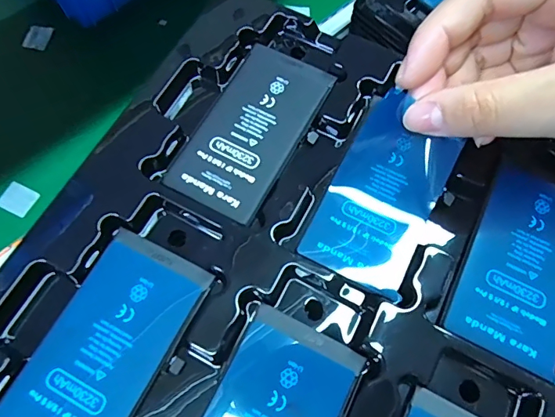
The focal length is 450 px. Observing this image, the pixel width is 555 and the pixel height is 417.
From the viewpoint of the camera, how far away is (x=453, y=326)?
17.0cm

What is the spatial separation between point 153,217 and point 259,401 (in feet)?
0.276

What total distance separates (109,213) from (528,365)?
0.168 metres

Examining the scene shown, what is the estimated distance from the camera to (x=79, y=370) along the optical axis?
161 millimetres

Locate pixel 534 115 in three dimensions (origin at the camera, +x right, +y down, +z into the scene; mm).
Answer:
(86, -31, 151)

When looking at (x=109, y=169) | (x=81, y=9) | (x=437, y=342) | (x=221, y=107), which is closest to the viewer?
(x=437, y=342)

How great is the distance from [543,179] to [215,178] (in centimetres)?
14.0

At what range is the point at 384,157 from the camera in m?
0.197

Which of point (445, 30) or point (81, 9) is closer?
point (445, 30)

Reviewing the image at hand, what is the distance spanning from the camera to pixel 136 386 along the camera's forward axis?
159 mm

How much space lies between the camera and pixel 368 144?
20.1 centimetres

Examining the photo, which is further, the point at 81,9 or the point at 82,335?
the point at 81,9

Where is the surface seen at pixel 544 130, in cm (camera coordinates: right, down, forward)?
(9.1, -2.7, 15.3)

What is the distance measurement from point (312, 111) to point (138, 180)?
8.3cm

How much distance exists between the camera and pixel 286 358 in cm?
16.4

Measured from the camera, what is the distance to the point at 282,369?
0.163 meters

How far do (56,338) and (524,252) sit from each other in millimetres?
183

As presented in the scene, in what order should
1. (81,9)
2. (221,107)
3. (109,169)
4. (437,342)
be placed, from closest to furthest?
(437,342) → (109,169) → (221,107) → (81,9)

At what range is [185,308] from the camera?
0.171 metres

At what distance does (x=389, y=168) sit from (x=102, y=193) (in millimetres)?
120

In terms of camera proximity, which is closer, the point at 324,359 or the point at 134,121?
the point at 324,359

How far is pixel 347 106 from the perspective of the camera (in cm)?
20.1

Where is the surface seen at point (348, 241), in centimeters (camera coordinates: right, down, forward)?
(2.9, 1.3, 18.2)
